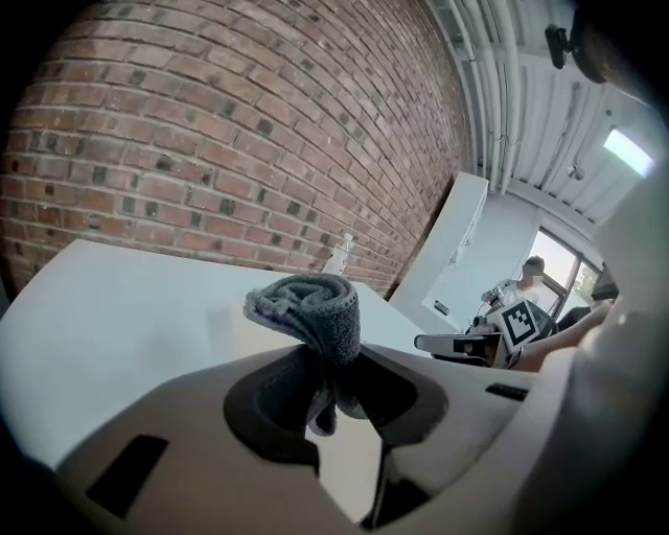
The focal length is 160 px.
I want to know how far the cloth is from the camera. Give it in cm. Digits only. 8
